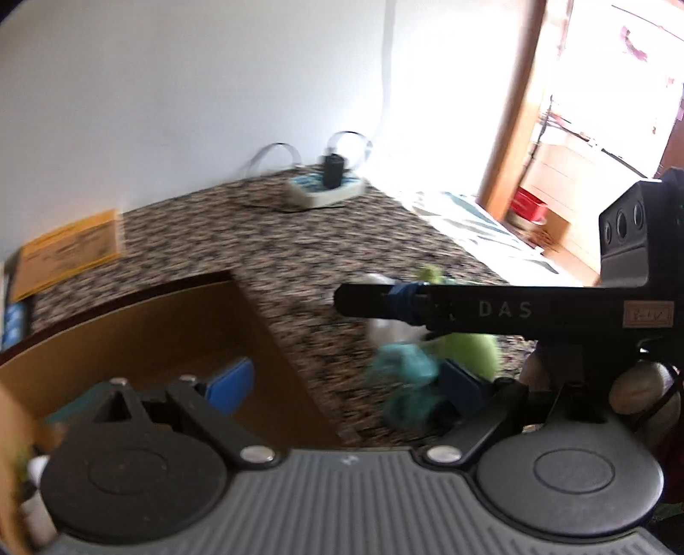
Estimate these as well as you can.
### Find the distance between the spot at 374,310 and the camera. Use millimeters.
152

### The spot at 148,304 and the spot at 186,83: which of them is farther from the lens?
spot at 186,83

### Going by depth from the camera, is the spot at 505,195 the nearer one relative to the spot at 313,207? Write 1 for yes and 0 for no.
0

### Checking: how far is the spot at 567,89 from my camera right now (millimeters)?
1580

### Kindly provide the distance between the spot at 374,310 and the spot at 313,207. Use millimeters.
502

